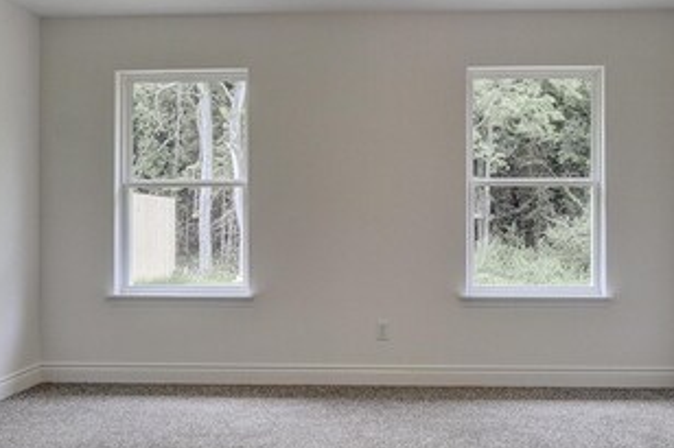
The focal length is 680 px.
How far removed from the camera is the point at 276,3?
410 centimetres

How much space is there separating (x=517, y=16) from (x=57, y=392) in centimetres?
365

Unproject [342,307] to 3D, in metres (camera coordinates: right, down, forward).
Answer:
(0.04, 0.52, 4.32)

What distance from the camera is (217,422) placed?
3.61 m

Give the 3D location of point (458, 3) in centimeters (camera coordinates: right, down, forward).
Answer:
(73, -132, 402)

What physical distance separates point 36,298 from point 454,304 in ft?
8.72

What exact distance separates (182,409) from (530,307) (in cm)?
214

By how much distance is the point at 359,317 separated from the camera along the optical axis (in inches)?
170

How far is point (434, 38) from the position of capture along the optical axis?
167 inches

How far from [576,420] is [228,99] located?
2.83m

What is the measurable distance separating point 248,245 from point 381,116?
1.17 metres

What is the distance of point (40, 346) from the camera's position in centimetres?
454

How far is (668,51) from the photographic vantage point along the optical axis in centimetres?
409

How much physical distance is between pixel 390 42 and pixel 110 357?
268 cm

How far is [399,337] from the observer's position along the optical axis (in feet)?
14.1

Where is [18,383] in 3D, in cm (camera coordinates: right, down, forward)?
(-192, 96, 430)

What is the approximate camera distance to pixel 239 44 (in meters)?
4.37

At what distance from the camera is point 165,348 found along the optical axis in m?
4.45
